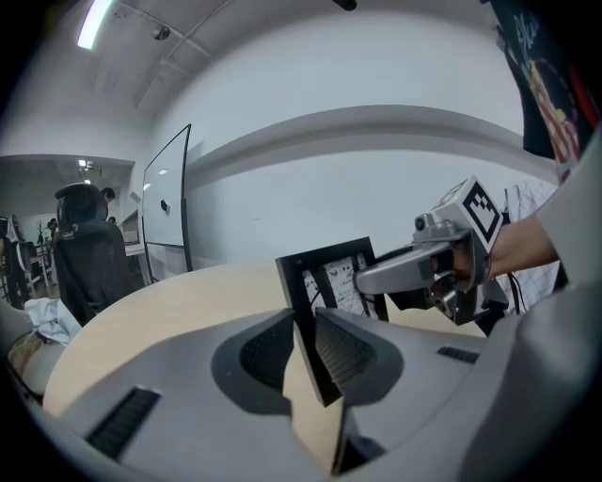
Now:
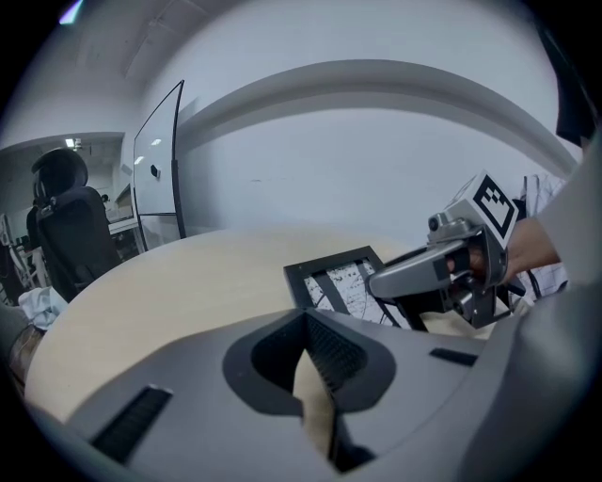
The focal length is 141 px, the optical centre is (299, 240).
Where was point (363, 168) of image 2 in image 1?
[349, 206]
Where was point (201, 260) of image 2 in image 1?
[209, 293]
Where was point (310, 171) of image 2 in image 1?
[303, 212]
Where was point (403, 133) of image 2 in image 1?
[383, 171]
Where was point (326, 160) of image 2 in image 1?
[316, 201]
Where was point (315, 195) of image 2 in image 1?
[308, 232]
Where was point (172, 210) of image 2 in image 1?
[180, 244]
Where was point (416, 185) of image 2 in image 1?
[398, 217]
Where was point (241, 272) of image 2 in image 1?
[243, 304]
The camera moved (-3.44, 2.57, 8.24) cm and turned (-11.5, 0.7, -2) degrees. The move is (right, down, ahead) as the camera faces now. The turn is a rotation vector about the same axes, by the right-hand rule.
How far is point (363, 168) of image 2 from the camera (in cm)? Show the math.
Same point in image 1: (349, 206)
Lens distortion: too large to triangulate
Depth: about 56.2 cm
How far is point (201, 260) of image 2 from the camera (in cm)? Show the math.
Same point in image 1: (209, 293)
Lens distortion: too large to triangulate
Depth: about 34.3 cm
